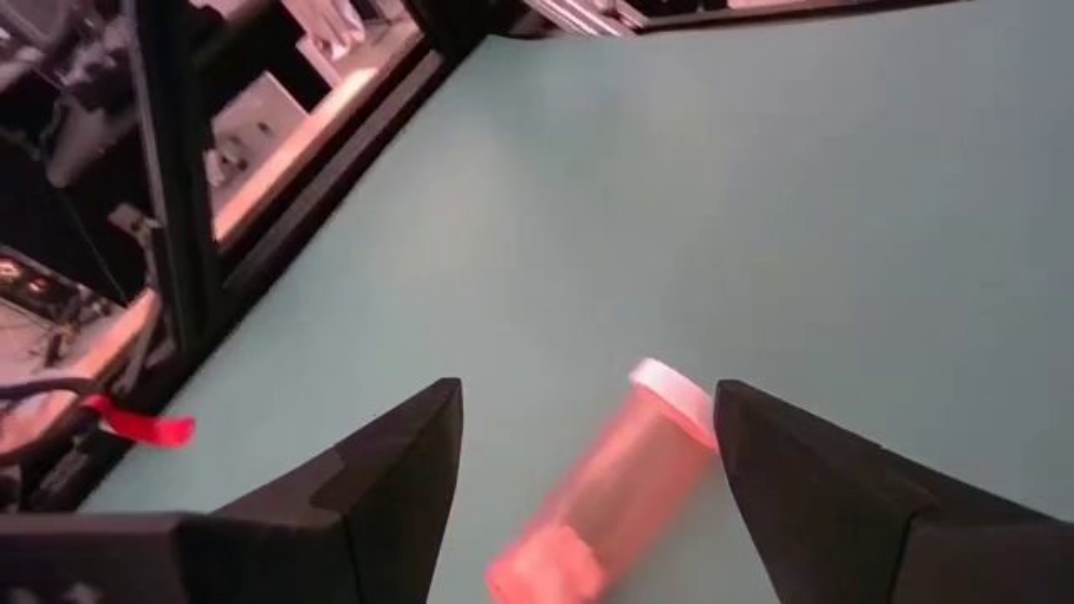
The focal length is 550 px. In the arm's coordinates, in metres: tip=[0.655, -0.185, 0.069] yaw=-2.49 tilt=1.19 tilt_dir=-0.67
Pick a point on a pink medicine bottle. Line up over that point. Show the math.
Pink medicine bottle: pixel (631, 487)
Going straight down, the gripper lands at: (655, 467)
Gap right in the image ≈ -0.007 m
Gap up in the image ≈ -0.004 m
Image right, in the arm's axes = (cos(yaw), sin(yaw)) = (cos(-2.49), sin(-2.49)) = (-0.795, -0.606)
Image up, in the arm's axes = (-sin(yaw), cos(yaw)) = (0.606, -0.795)
Move = gap right * image right + gap up * image up = -0.007 * (-0.795, -0.606) + (-0.004) * (0.606, -0.795) = (0.003, 0.007) m
Goal = tip + move = (0.655, -0.185) + (0.003, 0.007) = (0.658, -0.178) m
Distance to move = sqrt(0.003^2 + 0.007^2) = 0.008 m
Lined up to begin with (within 0.02 m)? 0.008 < 0.02, so yes
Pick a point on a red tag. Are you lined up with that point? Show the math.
Red tag: pixel (155, 430)
Going straight down, the gripper lands at: (655, 467)
Gap right in the image ≈ -0.231 m
Gap up in the image ≈ 0.071 m
Image right, in the arm's axes = (cos(yaw), sin(yaw)) = (cos(-2.49), sin(-2.49)) = (-0.795, -0.606)
Image up, in the arm's axes = (-sin(yaw), cos(yaw)) = (0.606, -0.795)
Move = gap right * image right + gap up * image up = -0.231 * (-0.795, -0.606) + 0.071 * (0.606, -0.795) = (0.227, 0.084) m
Goal = tip + move = (0.655, -0.185) + (0.227, 0.084) = (0.882, -0.101) m
Distance to move = sqrt(0.227^2 + 0.084^2) = 0.242 m
Lined up (within 0.02 m)? 0.242 >= 0.02, so no
